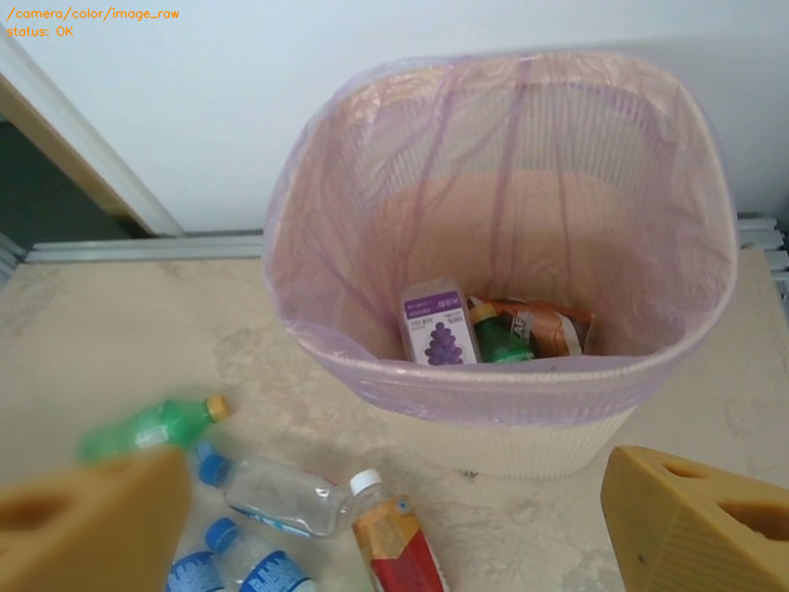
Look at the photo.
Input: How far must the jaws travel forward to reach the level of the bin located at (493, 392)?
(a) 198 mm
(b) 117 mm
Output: b
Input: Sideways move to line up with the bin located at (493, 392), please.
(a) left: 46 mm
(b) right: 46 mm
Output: b
